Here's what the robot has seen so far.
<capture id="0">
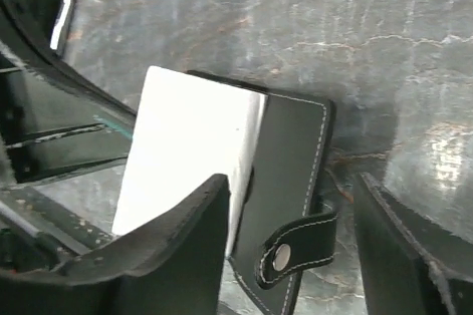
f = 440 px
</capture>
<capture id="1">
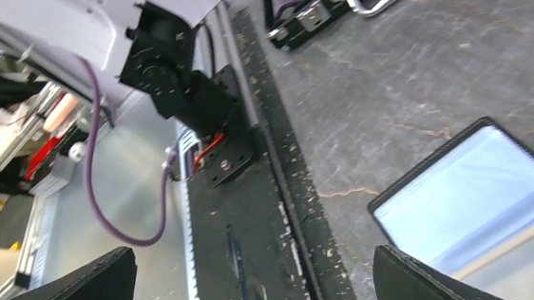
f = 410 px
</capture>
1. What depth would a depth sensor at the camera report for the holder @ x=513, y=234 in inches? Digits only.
9.1
